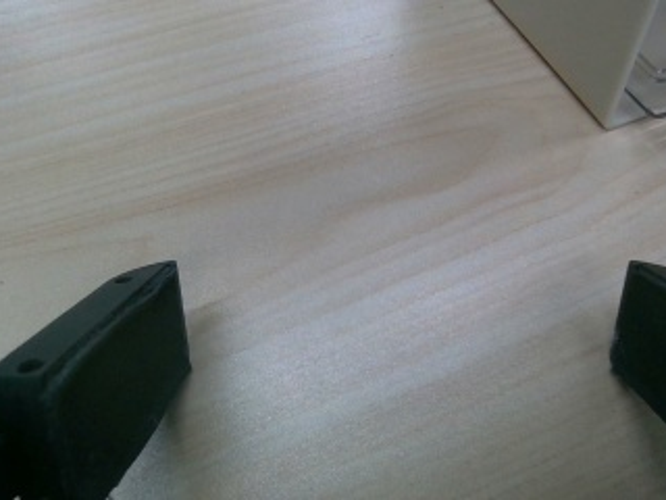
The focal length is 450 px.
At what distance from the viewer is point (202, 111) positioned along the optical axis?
0.17m

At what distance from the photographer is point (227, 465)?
0.378 ft

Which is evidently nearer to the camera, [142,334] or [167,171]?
[142,334]

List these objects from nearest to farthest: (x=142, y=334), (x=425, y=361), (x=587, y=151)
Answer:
(x=142, y=334) → (x=425, y=361) → (x=587, y=151)

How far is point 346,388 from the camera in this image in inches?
4.80

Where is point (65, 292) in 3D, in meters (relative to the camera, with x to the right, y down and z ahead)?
(-0.081, 0.013, 0.141)

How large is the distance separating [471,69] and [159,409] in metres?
0.16

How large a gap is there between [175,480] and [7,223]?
0.11 m

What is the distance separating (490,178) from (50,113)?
0.541ft

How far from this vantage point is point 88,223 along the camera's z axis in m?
0.15

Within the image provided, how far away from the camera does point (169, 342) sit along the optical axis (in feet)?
0.29

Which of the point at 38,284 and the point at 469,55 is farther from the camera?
the point at 469,55

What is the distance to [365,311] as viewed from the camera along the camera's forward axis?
0.431 feet

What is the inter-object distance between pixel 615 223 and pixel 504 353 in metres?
0.06

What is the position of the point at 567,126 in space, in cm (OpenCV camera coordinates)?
(8.5, -4.5, 15.9)

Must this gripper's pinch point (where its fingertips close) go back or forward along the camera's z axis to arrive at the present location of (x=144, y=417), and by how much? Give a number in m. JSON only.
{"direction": "back", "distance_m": 0.033}

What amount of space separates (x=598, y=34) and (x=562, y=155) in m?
0.04

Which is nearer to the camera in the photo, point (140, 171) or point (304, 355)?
point (304, 355)

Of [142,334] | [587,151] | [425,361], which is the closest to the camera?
[142,334]

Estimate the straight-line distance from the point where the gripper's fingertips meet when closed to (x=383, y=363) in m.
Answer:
0.03

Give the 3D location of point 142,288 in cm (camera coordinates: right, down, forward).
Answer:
(-3.4, 0.7, 8.2)

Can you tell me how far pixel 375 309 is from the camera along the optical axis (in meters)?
0.13

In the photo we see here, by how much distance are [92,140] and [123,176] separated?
0.02 metres

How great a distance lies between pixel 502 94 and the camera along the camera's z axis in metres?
0.17

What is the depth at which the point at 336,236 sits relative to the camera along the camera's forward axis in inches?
5.64

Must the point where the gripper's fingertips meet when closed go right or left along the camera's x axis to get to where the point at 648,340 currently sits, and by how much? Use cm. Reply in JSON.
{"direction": "right", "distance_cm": 4.6}

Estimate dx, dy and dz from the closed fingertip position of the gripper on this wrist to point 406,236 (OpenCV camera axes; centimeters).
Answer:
(0.9, -1.2, 2.9)
